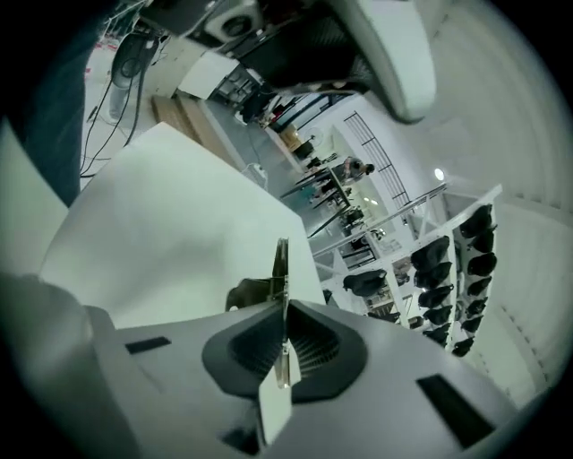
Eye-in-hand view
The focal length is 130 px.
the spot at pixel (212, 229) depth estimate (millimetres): 256
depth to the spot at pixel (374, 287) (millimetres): 675
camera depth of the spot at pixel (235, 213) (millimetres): 328
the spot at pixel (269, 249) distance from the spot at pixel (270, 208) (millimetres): 173
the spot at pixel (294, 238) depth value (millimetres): 525
